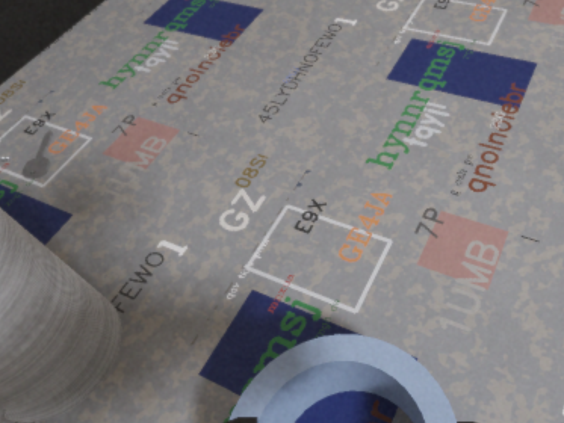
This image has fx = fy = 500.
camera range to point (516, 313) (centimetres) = 27
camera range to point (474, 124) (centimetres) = 35
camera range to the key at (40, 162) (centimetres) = 42
